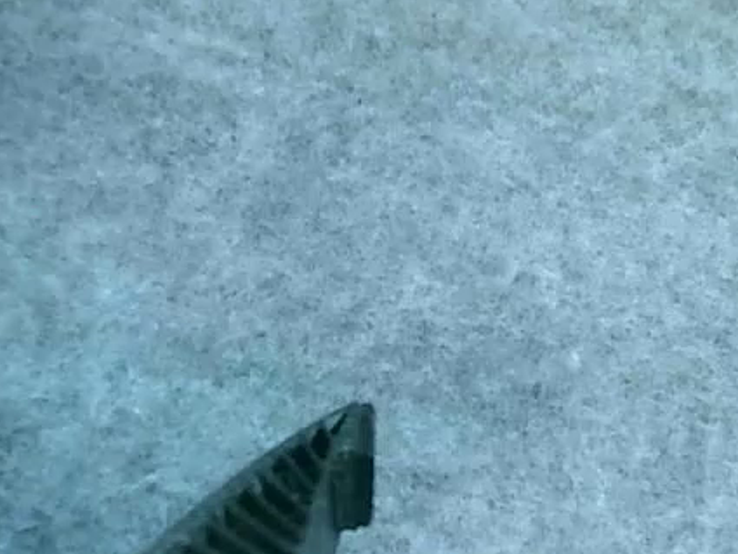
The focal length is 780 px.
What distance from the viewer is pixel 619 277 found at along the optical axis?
0.170m

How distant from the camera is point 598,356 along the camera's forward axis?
163 mm

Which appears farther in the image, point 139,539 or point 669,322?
point 669,322

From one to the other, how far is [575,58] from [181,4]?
9.5 centimetres

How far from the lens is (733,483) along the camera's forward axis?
0.157 metres

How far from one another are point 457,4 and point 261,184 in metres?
0.069

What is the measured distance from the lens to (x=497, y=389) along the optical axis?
15.9 centimetres

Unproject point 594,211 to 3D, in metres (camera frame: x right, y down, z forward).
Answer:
(0.051, -0.015, 0.175)

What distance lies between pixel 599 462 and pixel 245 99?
111mm

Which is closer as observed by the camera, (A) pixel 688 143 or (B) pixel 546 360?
(B) pixel 546 360

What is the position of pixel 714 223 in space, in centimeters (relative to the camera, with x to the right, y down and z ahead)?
(8.0, -1.3, 17.7)

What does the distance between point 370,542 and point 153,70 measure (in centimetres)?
11.3

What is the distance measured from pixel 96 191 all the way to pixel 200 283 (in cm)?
3.0

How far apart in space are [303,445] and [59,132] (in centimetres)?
10.0

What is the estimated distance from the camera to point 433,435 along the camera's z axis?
15.6cm

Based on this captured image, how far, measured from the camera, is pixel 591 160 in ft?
0.591

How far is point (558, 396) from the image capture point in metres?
0.160

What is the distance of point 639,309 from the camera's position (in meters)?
0.167

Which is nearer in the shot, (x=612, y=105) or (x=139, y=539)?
(x=139, y=539)

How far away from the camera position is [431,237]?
0.170m

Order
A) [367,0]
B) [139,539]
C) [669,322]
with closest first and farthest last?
[139,539]
[669,322]
[367,0]

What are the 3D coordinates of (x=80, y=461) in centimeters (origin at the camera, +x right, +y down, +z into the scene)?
(-5.3, 3.4, 15.0)

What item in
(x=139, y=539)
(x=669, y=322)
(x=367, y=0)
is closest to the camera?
(x=139, y=539)
